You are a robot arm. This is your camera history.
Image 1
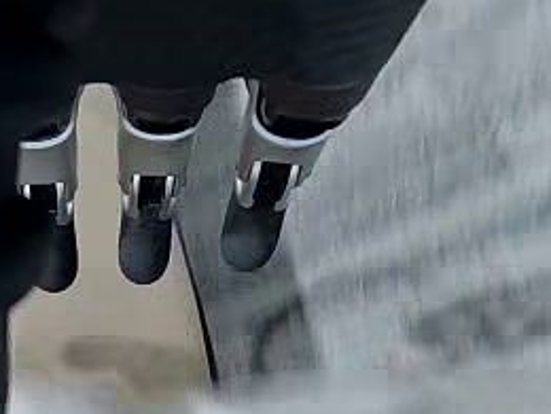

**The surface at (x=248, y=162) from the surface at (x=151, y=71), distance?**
8cm

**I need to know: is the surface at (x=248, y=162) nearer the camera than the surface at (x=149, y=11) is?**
No

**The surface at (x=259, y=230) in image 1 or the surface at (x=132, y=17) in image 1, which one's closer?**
The surface at (x=132, y=17) in image 1

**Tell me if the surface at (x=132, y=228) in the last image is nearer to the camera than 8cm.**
No

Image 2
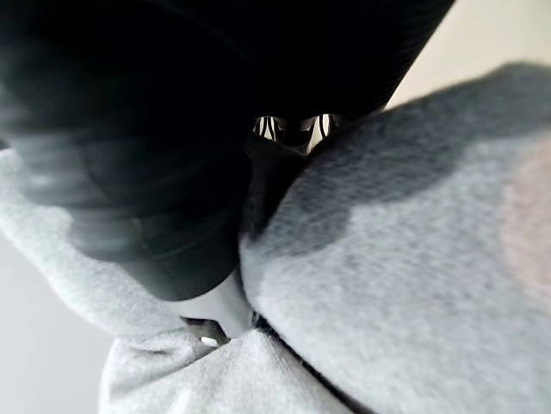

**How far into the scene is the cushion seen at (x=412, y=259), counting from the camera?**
6cm

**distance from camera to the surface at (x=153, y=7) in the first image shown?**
8cm

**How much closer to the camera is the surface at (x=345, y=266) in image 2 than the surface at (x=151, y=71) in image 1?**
2cm

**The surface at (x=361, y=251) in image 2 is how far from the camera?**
7cm

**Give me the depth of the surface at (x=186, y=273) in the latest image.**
7cm

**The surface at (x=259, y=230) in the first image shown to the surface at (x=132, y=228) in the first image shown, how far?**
3cm

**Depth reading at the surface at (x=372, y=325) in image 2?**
7cm

